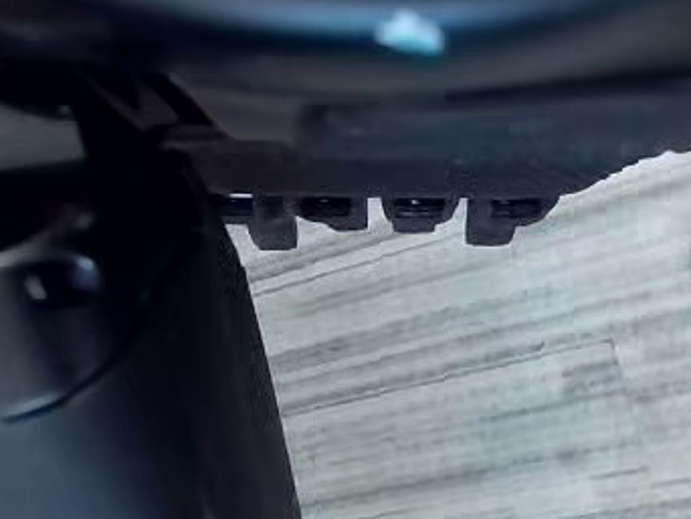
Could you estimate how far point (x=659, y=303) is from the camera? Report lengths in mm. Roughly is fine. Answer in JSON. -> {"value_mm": 544}
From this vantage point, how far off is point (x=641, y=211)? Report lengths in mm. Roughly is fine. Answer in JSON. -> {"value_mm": 567}
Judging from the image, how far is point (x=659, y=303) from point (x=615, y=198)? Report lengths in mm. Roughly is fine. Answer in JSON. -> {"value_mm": 104}
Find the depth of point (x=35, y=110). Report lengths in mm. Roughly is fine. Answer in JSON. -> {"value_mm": 47}
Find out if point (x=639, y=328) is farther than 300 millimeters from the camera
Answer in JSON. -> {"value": true}
